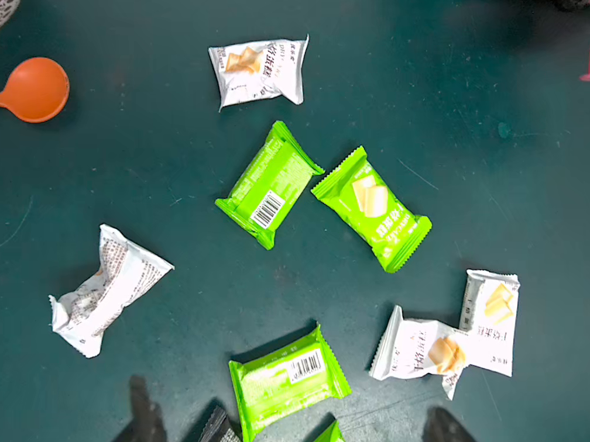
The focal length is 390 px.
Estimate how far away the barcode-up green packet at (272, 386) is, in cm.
27.0
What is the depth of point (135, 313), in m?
0.27
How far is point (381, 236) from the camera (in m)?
0.31
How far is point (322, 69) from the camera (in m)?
0.34
